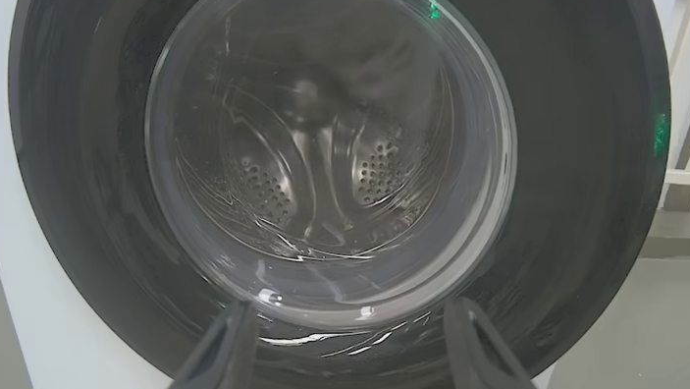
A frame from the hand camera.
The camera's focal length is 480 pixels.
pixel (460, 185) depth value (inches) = 18.6
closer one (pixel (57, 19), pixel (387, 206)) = pixel (57, 19)
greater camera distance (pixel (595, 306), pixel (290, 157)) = pixel (290, 157)
